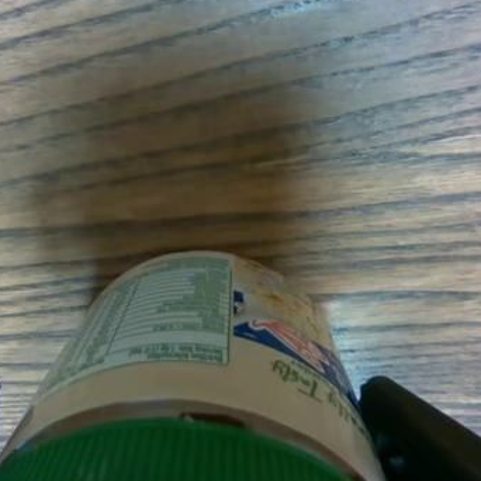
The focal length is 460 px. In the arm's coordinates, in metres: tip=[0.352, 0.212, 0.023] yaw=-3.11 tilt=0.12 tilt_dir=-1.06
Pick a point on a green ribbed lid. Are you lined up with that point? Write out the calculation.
Green ribbed lid: at (158, 450)
Going straight down, the gripper lands at: (196, 326)
Offset right in the picture ≈ -0.001 m
Offset up in the picture ≈ 0.021 m (measured in the arm's xy plane; from this camera angle, the point appears below the landing spot)
Picture right, in the arm's axes = (cos(yaw), sin(yaw)) = (cos(-3.11), sin(-3.11)) = (-1.000, -0.032)
Picture up, in the arm's axes = (-sin(yaw), cos(yaw)) = (0.032, -1.000)
Move = offset right × picture right + offset up × picture up = -0.001 × (-1.000, -0.032) + 0.021 × (0.032, -1.000) = (0.002, -0.021) m
New position = tip + move = (0.352, 0.212) + (0.002, -0.021) = (0.354, 0.191) m
Distance to move = √(0.002² + (-0.021)²) = 0.021 m
Lined up (within 0.02 m)? 0.021 ≥ 0.02, so no
